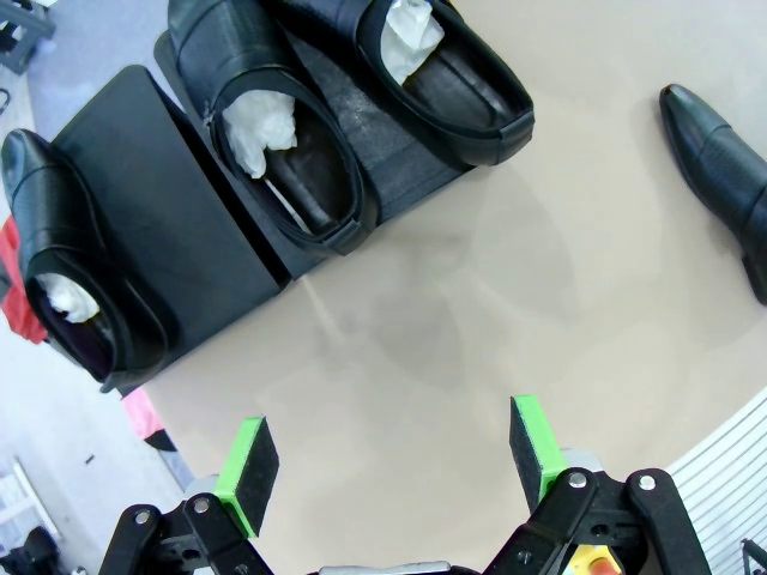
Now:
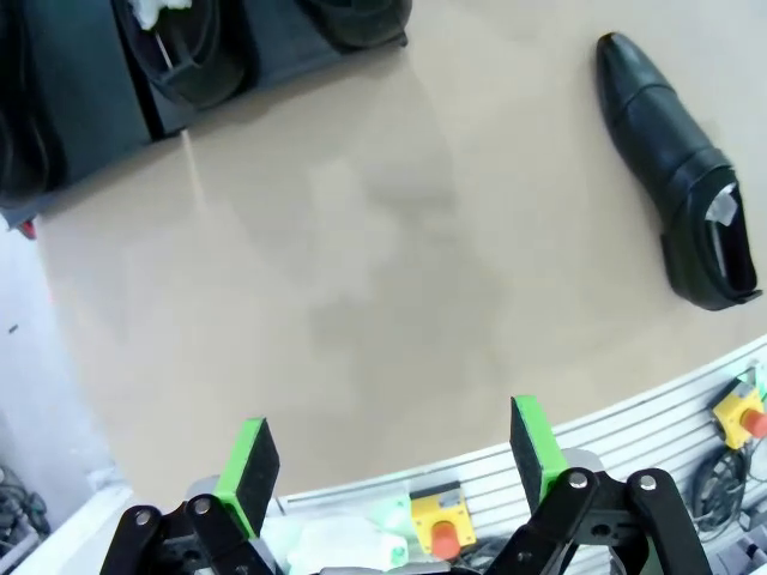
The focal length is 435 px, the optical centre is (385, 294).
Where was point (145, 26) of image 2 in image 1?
[256, 175]
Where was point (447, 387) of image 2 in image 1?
[599, 446]
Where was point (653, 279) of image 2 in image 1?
[744, 298]
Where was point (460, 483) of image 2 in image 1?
hidden
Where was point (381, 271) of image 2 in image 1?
[526, 361]
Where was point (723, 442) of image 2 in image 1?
out of view
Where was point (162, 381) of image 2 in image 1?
[325, 509]
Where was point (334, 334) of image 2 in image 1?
[494, 428]
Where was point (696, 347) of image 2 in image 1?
out of view
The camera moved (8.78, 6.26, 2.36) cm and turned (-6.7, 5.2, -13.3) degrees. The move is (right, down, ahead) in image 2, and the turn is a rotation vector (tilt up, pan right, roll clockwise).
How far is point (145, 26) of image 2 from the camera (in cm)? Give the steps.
In image 1: (256, 175)
Lens distortion: too large to triangulate
Estimated depth ≈ 24.4 cm
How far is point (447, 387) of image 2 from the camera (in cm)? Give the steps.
In image 1: (599, 446)
Lens distortion: too large to triangulate
Estimated depth ≈ 40.1 cm
